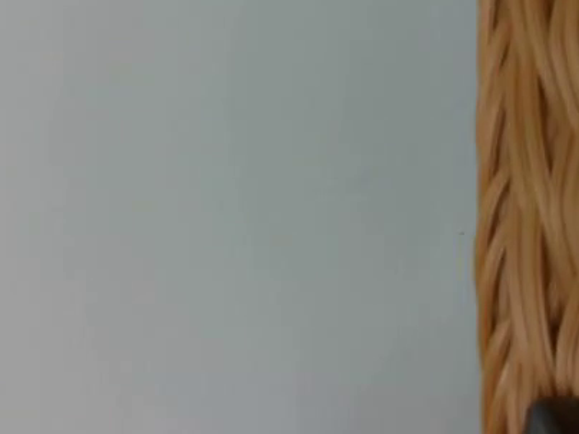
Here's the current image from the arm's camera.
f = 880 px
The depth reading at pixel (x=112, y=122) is 21 cm.
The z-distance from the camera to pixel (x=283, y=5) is 22 cm.
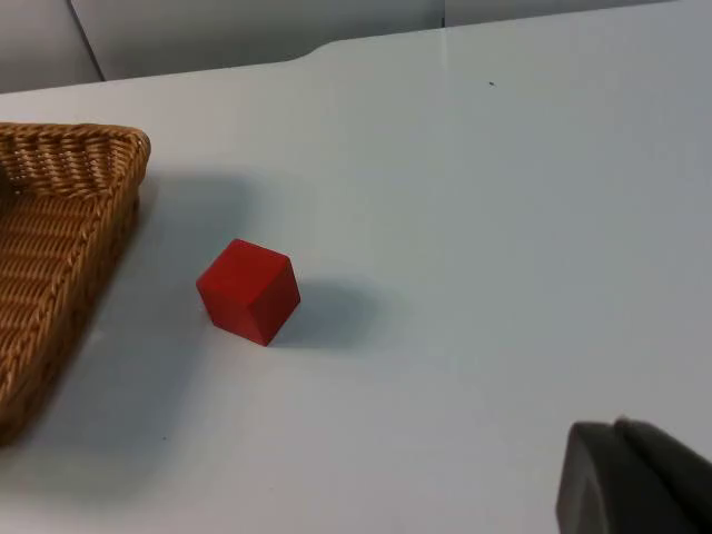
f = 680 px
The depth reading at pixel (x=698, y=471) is 10 cm.
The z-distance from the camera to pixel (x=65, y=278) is 47 cm.
